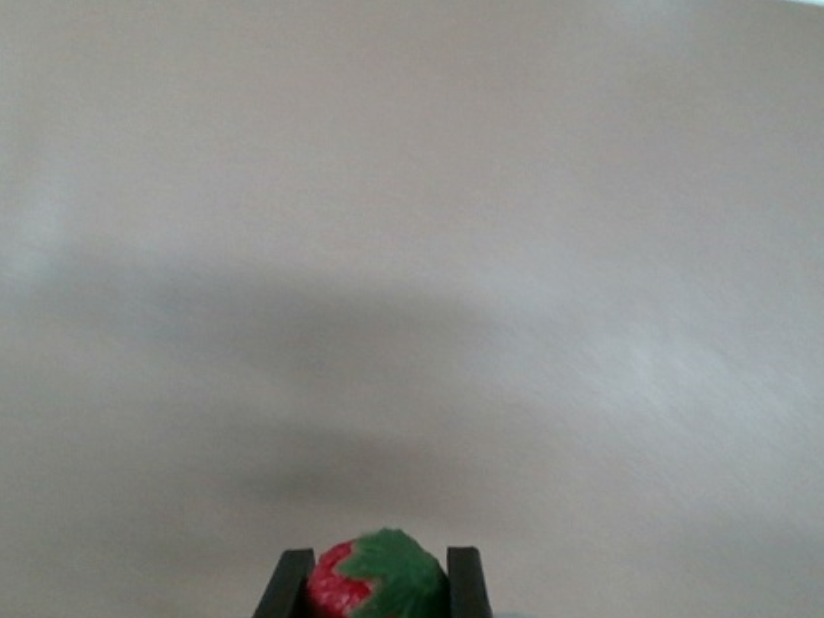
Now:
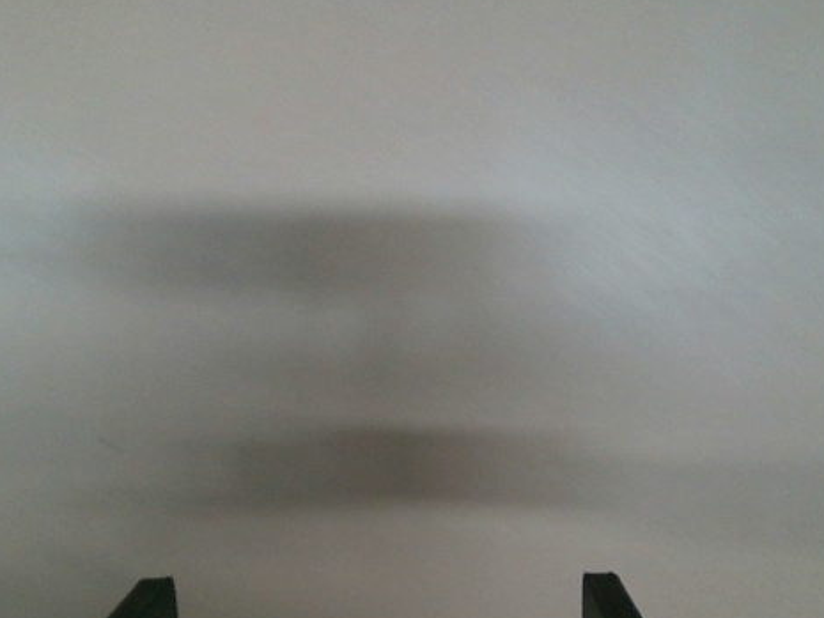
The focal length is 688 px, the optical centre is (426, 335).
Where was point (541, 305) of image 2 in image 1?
[823, 540]
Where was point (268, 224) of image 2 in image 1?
[594, 429]
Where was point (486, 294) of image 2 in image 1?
[776, 522]
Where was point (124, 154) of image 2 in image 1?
[479, 350]
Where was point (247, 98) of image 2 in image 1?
[595, 322]
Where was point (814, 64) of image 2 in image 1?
out of view
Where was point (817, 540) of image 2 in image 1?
out of view
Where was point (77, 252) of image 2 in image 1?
[418, 423]
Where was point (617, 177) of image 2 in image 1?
out of view
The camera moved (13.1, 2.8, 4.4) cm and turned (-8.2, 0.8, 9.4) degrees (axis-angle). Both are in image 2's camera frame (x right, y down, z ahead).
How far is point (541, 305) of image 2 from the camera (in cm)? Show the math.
Same point in image 1: (823, 540)
Lens distortion: small
With the camera's turn undone = (823, 540) rotated by (8.2, -0.8, -9.4) degrees = (820, 372)
Parallax in x = 820 - 541 = 279 px
Pixels from centre = 820 - 426 = 394 px
Depth = (focal length * move right - pixels from centre * move ahead) / parallax = (688 * 13.1 - 394 * 4.4) / 279 = (9012.8 - 1733.6) / 279 = 7279.2 / 279 = 26.1 cm
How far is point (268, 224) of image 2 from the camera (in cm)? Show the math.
Same point in image 1: (594, 429)
Lens distortion: small
With the camera's turn undone = (594, 429) rotated by (8.2, -0.8, -9.4) degrees = (588, 303)
Parallax in x = 588 - 268 = 320 px
Pixels from centre = 588 - 426 = 162 px
Depth = (focal length * move right - pixels from centre * move ahead) / parallax = (688 * 13.1 - 162 * 4.4) / 320 = (9012.8 - 712.8) / 320 = 8300 / 320 = 25.9 cm
